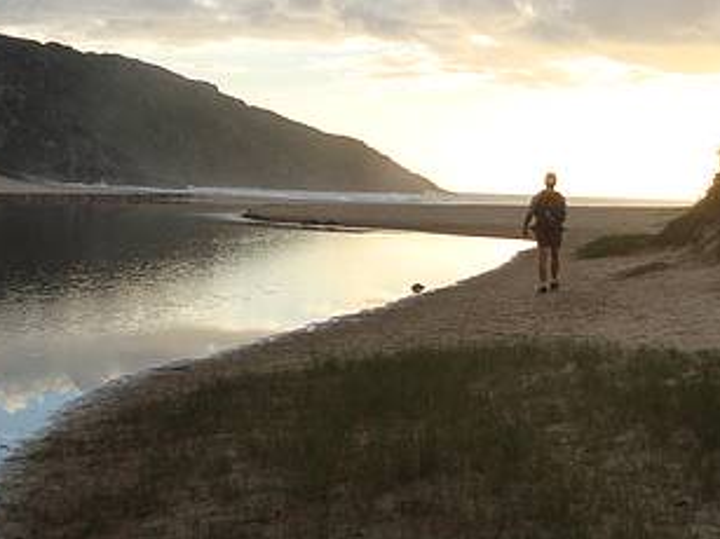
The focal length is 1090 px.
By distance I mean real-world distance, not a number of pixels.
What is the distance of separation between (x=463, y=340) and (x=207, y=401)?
5616 mm

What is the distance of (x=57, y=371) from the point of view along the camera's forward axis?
1971cm

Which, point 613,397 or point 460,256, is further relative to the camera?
point 460,256

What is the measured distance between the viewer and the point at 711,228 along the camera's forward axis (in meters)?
32.7

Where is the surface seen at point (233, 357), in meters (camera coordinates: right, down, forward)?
(-2.37, 1.64, 20.58)

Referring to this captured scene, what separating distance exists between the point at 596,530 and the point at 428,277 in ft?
97.0

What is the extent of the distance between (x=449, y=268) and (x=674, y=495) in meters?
33.2

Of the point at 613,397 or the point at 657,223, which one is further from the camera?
the point at 657,223

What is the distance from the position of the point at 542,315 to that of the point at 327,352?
5256 mm

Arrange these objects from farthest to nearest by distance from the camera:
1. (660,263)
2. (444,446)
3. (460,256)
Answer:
(460,256)
(660,263)
(444,446)

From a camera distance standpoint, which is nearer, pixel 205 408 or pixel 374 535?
pixel 374 535

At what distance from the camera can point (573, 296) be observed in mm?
25871

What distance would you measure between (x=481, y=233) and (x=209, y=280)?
36360 mm

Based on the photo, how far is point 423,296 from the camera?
3022 cm

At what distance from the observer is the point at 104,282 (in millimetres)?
34264

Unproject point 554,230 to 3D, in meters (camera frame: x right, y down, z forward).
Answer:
(4.68, -0.93, 26.10)

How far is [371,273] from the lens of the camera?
39554 mm

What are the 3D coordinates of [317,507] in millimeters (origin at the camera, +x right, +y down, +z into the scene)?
(-383, 2171, 10099)

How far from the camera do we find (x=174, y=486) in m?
11.3

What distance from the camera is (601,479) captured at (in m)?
9.91

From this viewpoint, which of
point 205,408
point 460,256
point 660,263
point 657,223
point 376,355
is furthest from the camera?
point 657,223

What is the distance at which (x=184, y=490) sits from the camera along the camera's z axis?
11.1 m

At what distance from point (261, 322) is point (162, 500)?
15207mm
